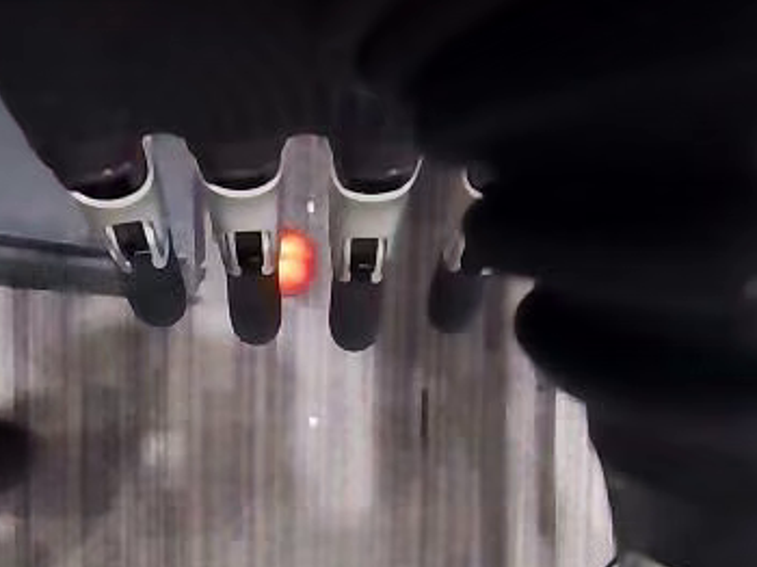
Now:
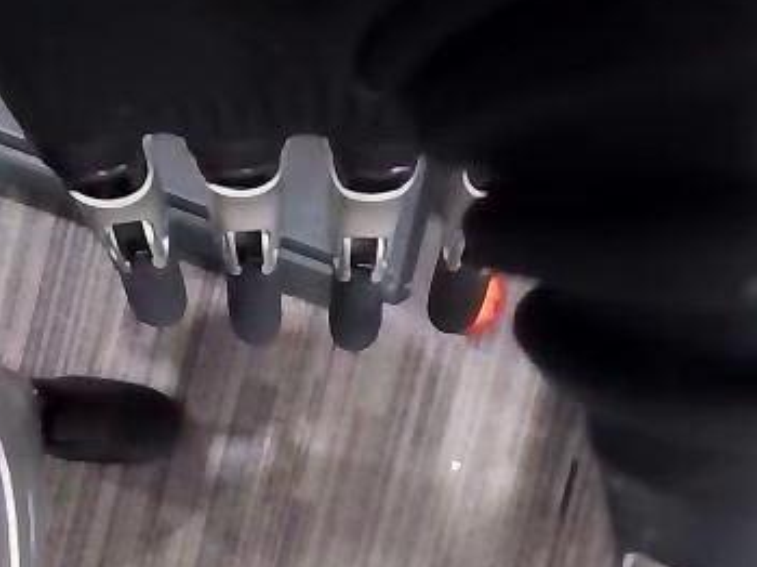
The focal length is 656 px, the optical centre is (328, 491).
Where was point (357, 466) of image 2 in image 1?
[220, 444]
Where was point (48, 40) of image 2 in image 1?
on the gripper
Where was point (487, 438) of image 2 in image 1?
[337, 388]
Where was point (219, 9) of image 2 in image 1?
on the gripper
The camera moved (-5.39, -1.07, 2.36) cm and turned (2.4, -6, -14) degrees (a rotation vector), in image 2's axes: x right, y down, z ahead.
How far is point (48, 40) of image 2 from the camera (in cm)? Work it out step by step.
Match in image 1: it moves with the camera, so can't triangulate
Depth ≈ 7.4 cm
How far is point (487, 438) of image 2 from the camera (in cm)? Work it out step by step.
Match in image 1: (337, 388)
Lens distortion: small
Corrected for the turn = (337, 388) rotated by (-2.4, 6, 14) degrees = (427, 429)
Parallax in x = 427 − 487 = -60 px
Pixels from centre = 427 − 328 = 99 px
Depth = (focal length × move right − pixels from centre × move ahead) ÷ parallax = (656 × (-5.39) − 99 × 2.36) ÷ (-60) = (-3535.84 − 233.64) ÷ (-60) = -3769.48 ÷ (-60) = 62.8 cm
